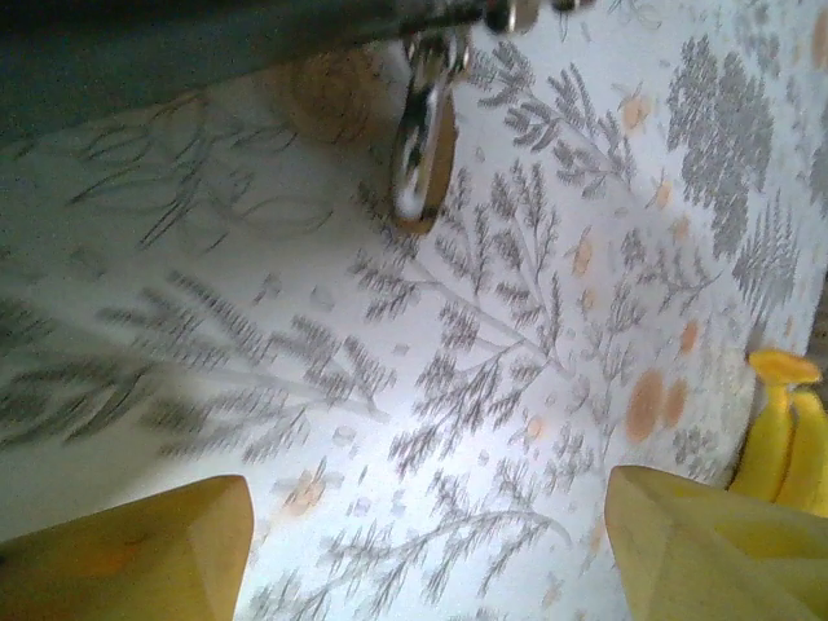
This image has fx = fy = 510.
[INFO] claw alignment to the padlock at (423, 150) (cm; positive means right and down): (-0.1, -5.6)
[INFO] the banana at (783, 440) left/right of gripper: right
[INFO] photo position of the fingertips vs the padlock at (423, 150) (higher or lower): lower
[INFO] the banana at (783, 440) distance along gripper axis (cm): 22.4
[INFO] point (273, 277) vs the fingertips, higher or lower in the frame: higher
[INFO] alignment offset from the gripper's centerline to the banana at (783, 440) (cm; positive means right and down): (26.9, 17.7)
